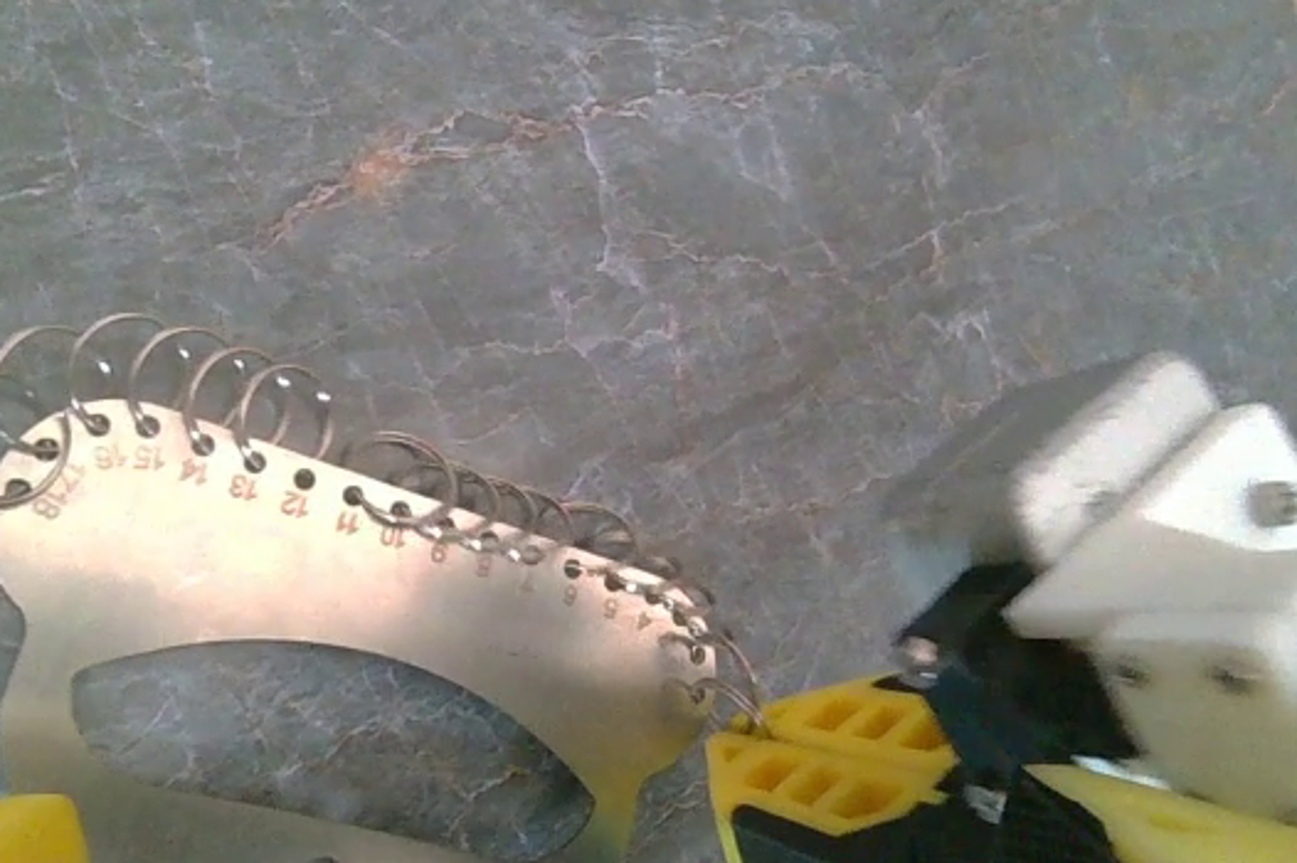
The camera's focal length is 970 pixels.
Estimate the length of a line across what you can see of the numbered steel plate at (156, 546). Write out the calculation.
Actual size ≈ 13.3 cm
Opposite edges: (15, 601), (635, 807)
Size in pixels = √((635 − 15)² + (807 − 601)²) = 653 px
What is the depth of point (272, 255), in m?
0.201
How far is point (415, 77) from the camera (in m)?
0.228
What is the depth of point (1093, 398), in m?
0.120
